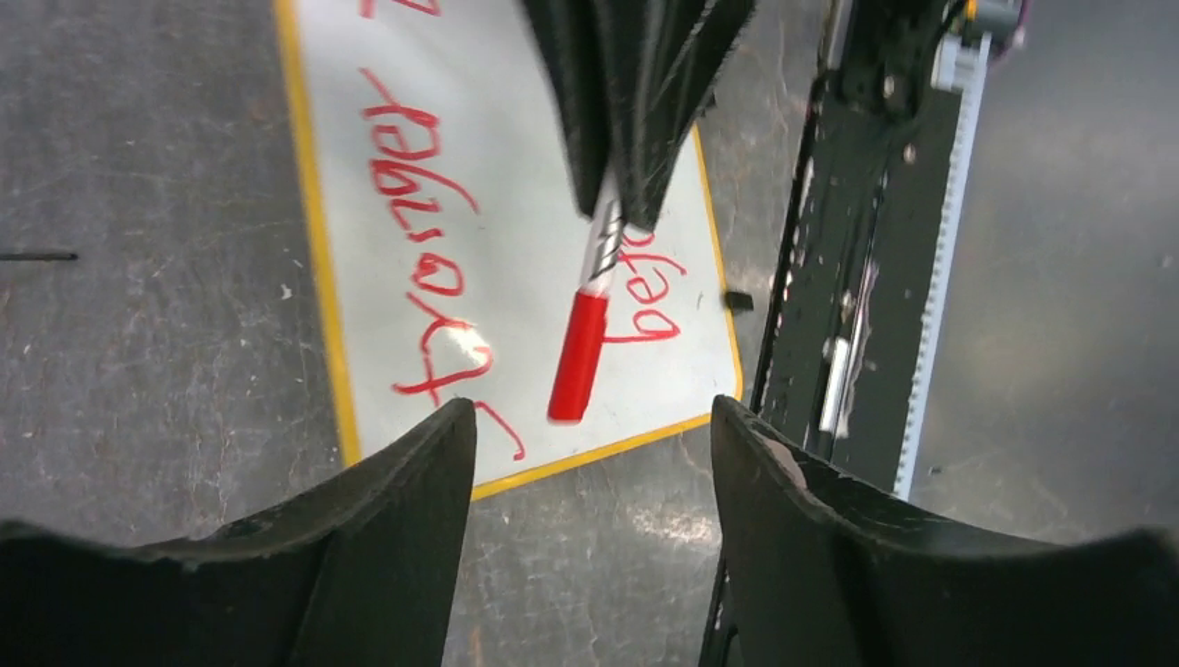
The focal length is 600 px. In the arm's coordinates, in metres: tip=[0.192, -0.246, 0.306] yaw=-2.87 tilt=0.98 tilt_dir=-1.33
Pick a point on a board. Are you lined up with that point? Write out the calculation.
Board: at (448, 228)
Going straight down, the gripper lands at: (586, 407)
Gap right in the image ≈ -0.061 m
Gap up in the image ≈ 0.080 m
Image right, in the arm's axes = (cos(yaw), sin(yaw)) = (cos(-2.87), sin(-2.87)) = (-0.963, -0.268)
Image up, in the arm's axes = (-sin(yaw), cos(yaw)) = (0.268, -0.963)
Move = gap right × image right + gap up × image up = -0.061 × (-0.963, -0.268) + 0.080 × (0.268, -0.963) = (0.080, -0.061) m
Goal = tip + move = (0.192, -0.246) + (0.080, -0.061) = (0.272, -0.307) m
Length of the move = √(0.080² + (-0.061)²) = 0.101 m
Lined up (within 0.02 m)? 0.101 ≥ 0.02, so no
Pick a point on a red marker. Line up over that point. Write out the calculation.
Red marker: at (591, 299)
Going straight down, the gripper lands at: (586, 407)
Gap right in the image ≈ 0.002 m
Gap up in the image ≈ 0.033 m
Image right, in the arm's axes = (cos(yaw), sin(yaw)) = (cos(-2.87), sin(-2.87)) = (-0.963, -0.268)
Image up, in the arm's axes = (-sin(yaw), cos(yaw)) = (0.268, -0.963)
Move = gap right × image right + gap up × image up = 0.002 × (-0.963, -0.268) + 0.033 × (0.268, -0.963) = (0.007, -0.032) m
Goal = tip + move = (0.192, -0.246) + (0.007, -0.032) = (0.199, -0.278) m
Length of the move = √(0.007² + (-0.032)²) = 0.033 m
Lined up already (within 0.02 m)? 0.033 ≥ 0.02, so no
